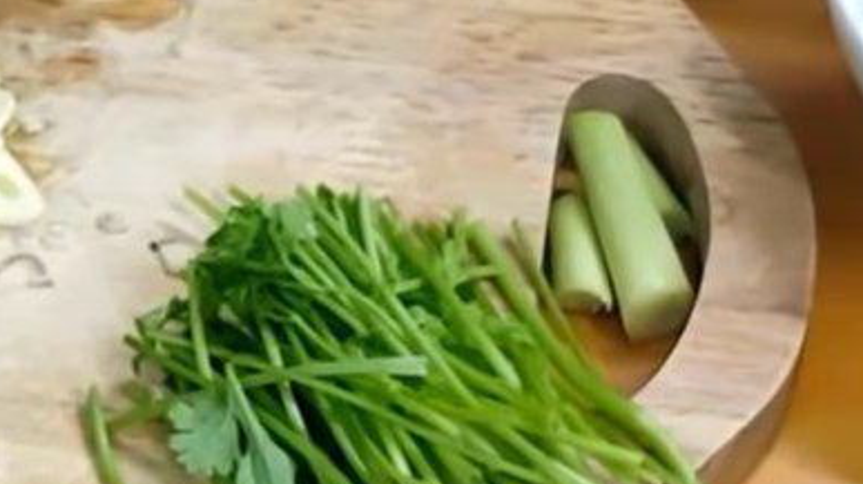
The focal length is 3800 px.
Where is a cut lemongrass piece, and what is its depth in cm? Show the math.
Position in the image: (629, 228)
Endpoints: (587, 110), (667, 335)
Span in the image = √((667 - 587)² + (335 - 110)²) = 239 px
Actual span ≈ 5.2 cm
Depth = focal length · actual span / span in the image = 3800 · 5.2 / 239 = 82.7 cm
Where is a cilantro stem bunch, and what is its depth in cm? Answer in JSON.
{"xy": [382, 429], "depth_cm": 78.2}
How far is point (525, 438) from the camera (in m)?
0.780
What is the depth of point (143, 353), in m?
0.810
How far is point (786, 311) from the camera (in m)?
0.811
